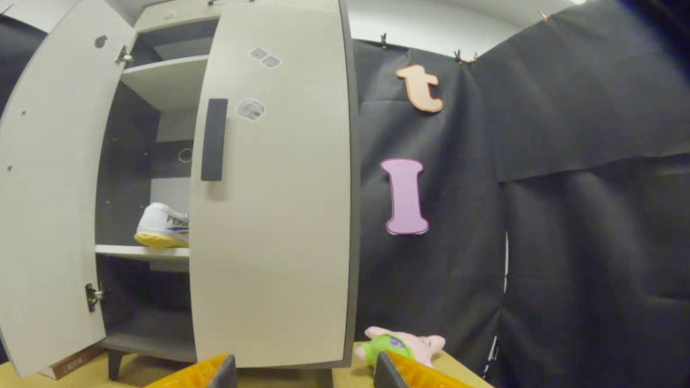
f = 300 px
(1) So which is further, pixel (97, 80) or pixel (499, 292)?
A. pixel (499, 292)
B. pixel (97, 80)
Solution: A
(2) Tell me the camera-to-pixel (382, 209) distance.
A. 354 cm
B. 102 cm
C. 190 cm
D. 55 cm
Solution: B
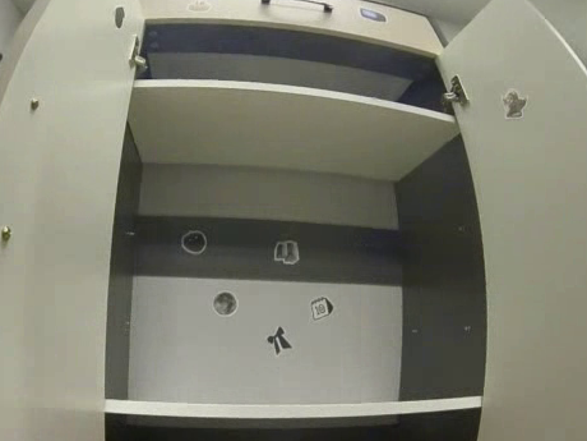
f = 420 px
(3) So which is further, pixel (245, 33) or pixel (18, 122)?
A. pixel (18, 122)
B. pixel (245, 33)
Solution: B
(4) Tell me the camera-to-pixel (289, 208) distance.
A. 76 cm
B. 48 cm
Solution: A
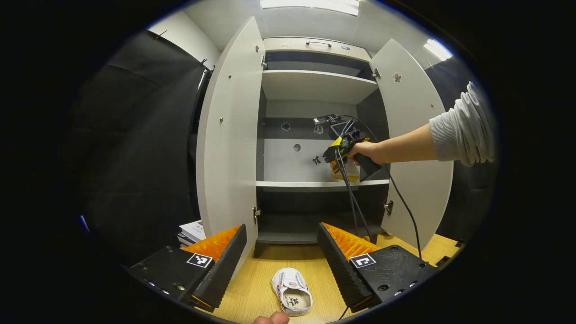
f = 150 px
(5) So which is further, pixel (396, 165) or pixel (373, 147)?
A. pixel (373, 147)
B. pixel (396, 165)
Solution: B
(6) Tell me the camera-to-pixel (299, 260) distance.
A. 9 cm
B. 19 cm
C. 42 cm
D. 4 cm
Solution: C
